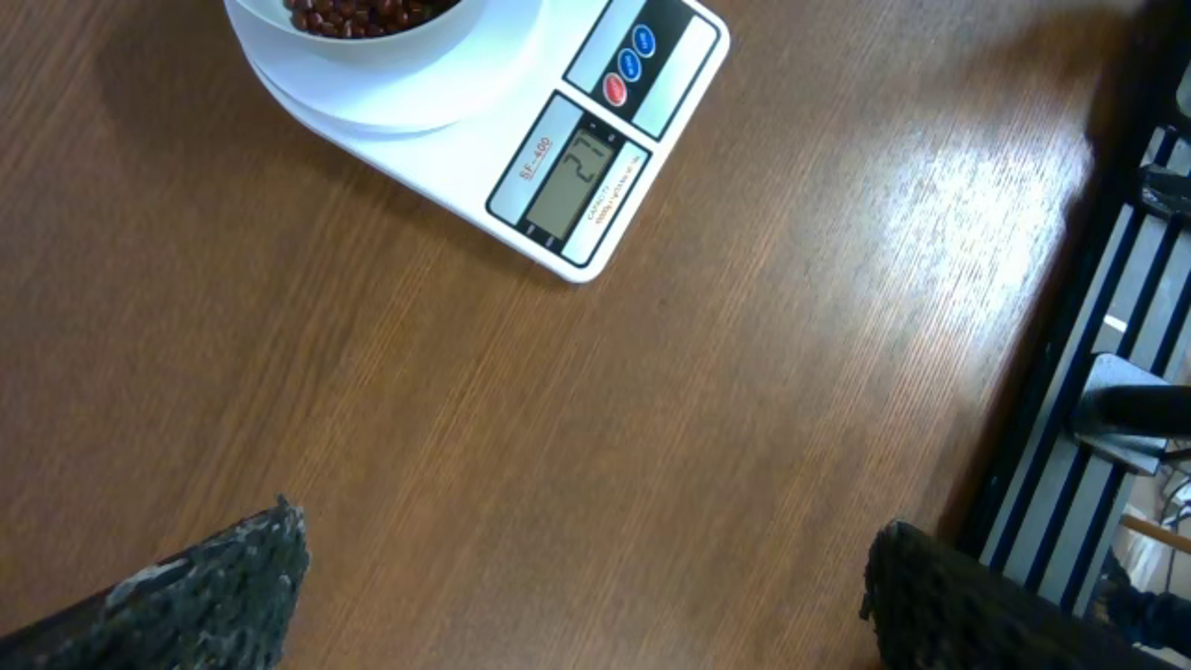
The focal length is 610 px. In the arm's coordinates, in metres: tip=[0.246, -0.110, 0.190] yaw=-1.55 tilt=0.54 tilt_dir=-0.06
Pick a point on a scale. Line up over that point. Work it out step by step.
Scale: pixel (523, 123)
Going straight down, the gripper lands at: (573, 439)
Offset right in the picture ~ -0.026 m
Offset up in the picture ~ 0.148 m
Picture right, in the arm's axes = (cos(yaw), sin(yaw)) = (cos(-1.55), sin(-1.55)) = (0.021, -1.000)
Picture up, in the arm's axes = (-sin(yaw), cos(yaw)) = (1.000, 0.021)
Move = offset right * picture right + offset up * picture up = -0.026 * (0.021, -1.000) + 0.148 * (1.000, 0.021) = (0.147, 0.029) m
Goal = tip + move = (0.246, -0.110) + (0.147, 0.029) = (0.393, -0.081) m
Length of the move = sqrt(0.147**2 + 0.029**2) = 0.150 m
Lined up before the move (within 0.02 m)? 0.150 >= 0.02, so no
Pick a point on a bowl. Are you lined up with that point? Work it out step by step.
Bowl: pixel (406, 49)
Going straight down, the gripper lands at: (573, 439)
Offset right in the picture ~ -0.068 m
Offset up in the picture ~ 0.154 m
Picture right, in the arm's axes = (cos(yaw), sin(yaw)) = (cos(-1.55), sin(-1.55)) = (0.021, -1.000)
Picture up, in the arm's axes = (-sin(yaw), cos(yaw)) = (1.000, 0.021)
Move = offset right * picture right + offset up * picture up = -0.068 * (0.021, -1.000) + 0.154 * (1.000, 0.021) = (0.153, 0.071) m
Goal = tip + move = (0.246, -0.110) + (0.153, 0.071) = (0.399, -0.039) m
Length of the move = sqrt(0.153**2 + 0.071**2) = 0.169 m
Lined up (within 0.02 m)? 0.169 >= 0.02, so no
